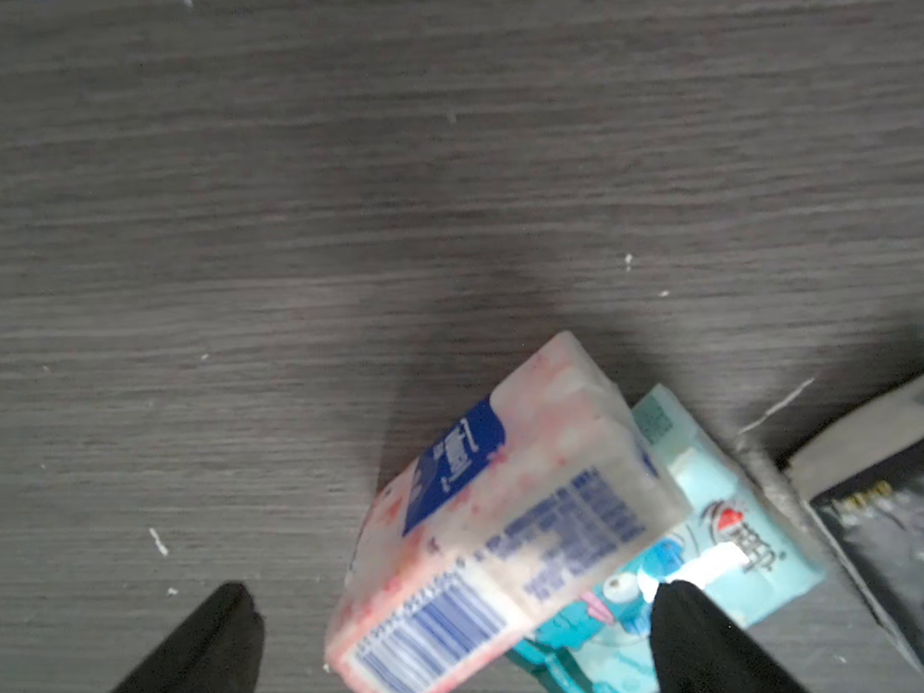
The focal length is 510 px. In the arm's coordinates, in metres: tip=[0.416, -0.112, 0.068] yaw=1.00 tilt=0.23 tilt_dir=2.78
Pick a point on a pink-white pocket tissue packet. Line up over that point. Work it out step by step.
Pink-white pocket tissue packet: pixel (536, 498)
Going straight down, the gripper lands at: (444, 602)
Offset right in the picture ≈ 0.016 m
Offset up in the picture ≈ 0.022 m
Picture right, in the arm's axes = (cos(yaw), sin(yaw)) = (cos(1.00), sin(1.00)) = (0.540, 0.841)
Picture up, in the arm's axes = (-sin(yaw), cos(yaw)) = (-0.841, 0.540)
Move = offset right * picture right + offset up * picture up = 0.016 * (0.540, 0.841) + 0.022 * (-0.841, 0.540) = (-0.010, 0.025) m
Target = tip + move = (0.416, -0.112) + (-0.010, 0.025) = (0.406, -0.087) m
Length of the move = sqrt((-0.010)^2 + 0.025^2) = 0.027 m
Lined up before the move (within 0.02 m)? 0.027 >= 0.02, so no
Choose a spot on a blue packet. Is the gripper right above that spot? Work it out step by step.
Blue packet: pixel (587, 654)
Going straight down, the gripper lands at: (444, 602)
Offset right in the picture ≈ 0.034 m
Offset up in the picture ≈ -0.033 m
Picture right, in the arm's axes = (cos(yaw), sin(yaw)) = (cos(1.00), sin(1.00)) = (0.540, 0.841)
Picture up, in the arm's axes = (-sin(yaw), cos(yaw)) = (-0.841, 0.540)
Move = offset right * picture right + offset up * picture up = 0.034 * (0.540, 0.841) + (-0.033) * (-0.841, 0.540) = (0.046, 0.011) m
Target = tip + move = (0.416, -0.112) + (0.046, 0.011) = (0.462, -0.101) m
Length of the move = sqrt(0.046^2 + 0.011^2) = 0.047 m
Lined up (within 0.02 m)? 0.047 >= 0.02, so no
